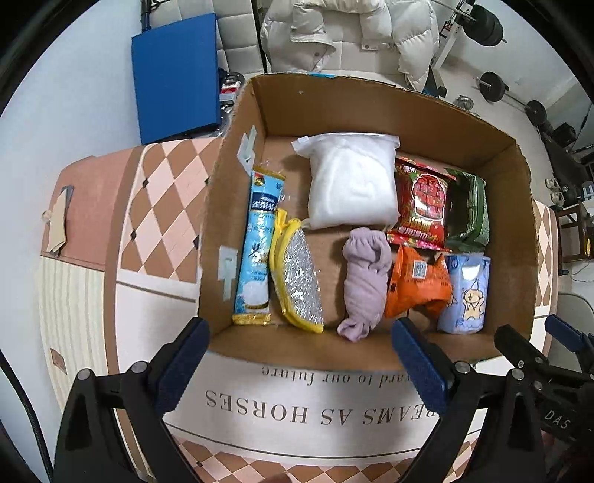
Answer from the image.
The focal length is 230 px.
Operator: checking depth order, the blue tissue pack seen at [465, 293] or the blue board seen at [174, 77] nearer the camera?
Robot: The blue tissue pack.
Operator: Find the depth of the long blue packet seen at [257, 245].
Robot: 223 mm.
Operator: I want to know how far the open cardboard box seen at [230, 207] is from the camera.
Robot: 194 mm.
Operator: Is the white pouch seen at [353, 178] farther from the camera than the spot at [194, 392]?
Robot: No.
